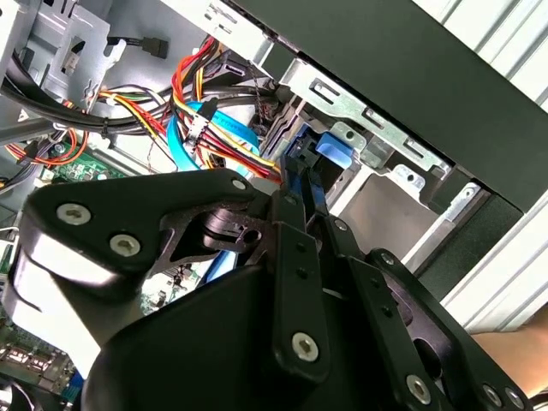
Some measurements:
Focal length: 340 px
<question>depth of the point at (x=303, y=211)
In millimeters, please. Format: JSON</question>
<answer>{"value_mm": 117}</answer>
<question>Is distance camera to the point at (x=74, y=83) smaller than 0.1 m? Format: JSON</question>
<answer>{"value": false}</answer>
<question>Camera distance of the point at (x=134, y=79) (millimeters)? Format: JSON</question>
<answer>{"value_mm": 283}</answer>
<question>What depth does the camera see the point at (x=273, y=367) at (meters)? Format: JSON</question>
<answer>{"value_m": 0.061}</answer>
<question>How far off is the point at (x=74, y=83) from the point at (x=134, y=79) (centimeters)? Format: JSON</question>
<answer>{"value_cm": 6.1}</answer>
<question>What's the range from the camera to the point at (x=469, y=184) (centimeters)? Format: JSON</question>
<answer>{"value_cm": 14.7}</answer>
